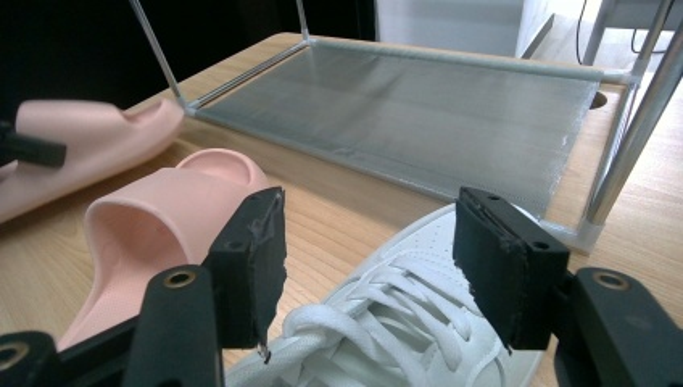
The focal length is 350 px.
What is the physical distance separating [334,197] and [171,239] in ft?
0.47

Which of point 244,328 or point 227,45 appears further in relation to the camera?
point 227,45

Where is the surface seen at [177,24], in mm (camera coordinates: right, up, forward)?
(-539, 557, 1155)

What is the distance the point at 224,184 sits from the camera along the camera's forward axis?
0.27m

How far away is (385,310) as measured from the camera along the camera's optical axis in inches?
5.72

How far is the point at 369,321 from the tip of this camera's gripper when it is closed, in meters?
0.05

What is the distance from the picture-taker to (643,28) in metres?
1.31

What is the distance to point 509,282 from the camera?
0.07 m

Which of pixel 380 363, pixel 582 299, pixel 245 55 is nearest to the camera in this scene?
pixel 582 299

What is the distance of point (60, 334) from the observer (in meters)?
0.25

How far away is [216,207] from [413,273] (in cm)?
15.0

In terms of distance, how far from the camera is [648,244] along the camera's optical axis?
0.23 m

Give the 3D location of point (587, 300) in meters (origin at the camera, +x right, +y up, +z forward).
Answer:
(0.043, -0.019, 0.061)

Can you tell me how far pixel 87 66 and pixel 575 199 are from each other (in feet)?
4.09

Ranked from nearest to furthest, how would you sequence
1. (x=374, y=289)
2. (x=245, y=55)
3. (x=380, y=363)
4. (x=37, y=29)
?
(x=380, y=363) → (x=374, y=289) → (x=245, y=55) → (x=37, y=29)

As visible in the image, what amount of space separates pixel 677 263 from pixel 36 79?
1322 millimetres

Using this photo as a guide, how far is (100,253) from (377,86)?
1.153 ft

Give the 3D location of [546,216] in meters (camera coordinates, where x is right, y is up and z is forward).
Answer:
(0.156, -0.018, 0.263)

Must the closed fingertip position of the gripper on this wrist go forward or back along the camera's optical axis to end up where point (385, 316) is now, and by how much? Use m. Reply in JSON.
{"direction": "forward", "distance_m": 0.032}

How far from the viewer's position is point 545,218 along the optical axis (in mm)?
259

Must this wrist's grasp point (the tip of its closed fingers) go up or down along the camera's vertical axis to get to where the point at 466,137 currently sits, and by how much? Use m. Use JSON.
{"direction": "up", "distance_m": 0.061}

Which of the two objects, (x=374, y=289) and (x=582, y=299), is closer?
(x=582, y=299)

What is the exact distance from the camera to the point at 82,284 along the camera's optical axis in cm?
28.2

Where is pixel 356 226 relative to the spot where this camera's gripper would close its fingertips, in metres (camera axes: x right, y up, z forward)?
(0.004, -0.021, 0.172)

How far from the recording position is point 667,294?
8.19 inches

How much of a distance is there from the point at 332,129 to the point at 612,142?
0.27 metres

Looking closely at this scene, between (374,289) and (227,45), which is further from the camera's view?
(227,45)
